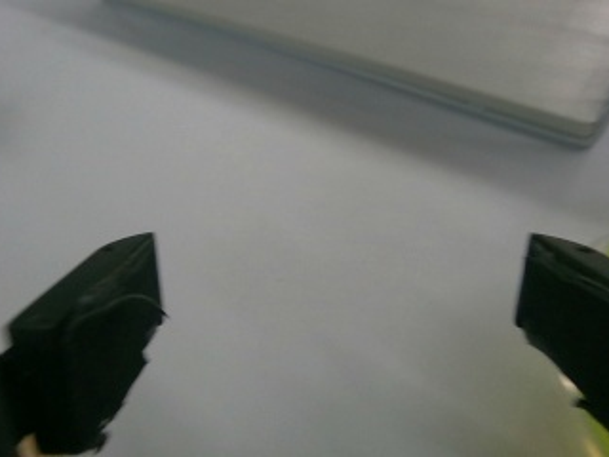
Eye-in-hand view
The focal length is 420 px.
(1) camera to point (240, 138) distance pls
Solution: Around 248 mm.
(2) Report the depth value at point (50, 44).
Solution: 335 mm.
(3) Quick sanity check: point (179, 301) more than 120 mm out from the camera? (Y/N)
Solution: Y
